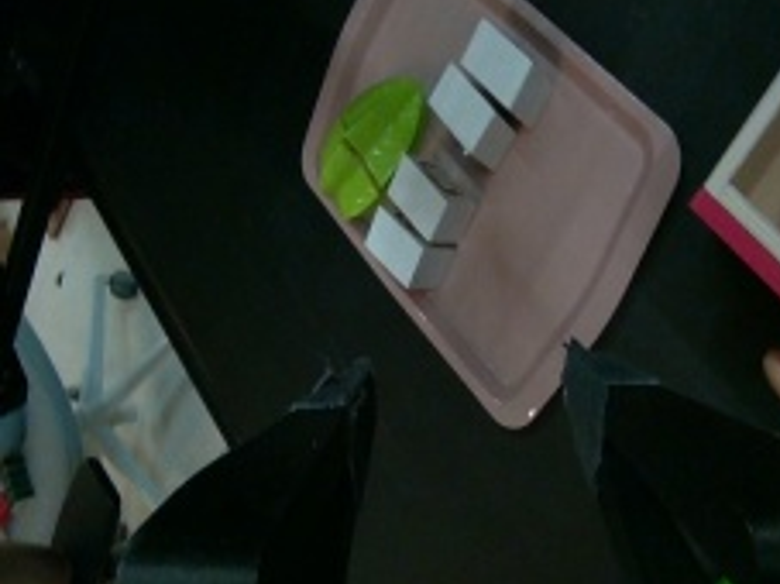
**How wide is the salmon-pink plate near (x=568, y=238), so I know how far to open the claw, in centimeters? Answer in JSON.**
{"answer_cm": 24.2}

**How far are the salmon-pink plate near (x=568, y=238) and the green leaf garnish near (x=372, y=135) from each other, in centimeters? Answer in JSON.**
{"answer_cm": 13.9}

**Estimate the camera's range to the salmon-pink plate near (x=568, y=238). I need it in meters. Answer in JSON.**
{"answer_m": 0.324}

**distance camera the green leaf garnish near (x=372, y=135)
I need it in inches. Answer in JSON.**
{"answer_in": 14.2}

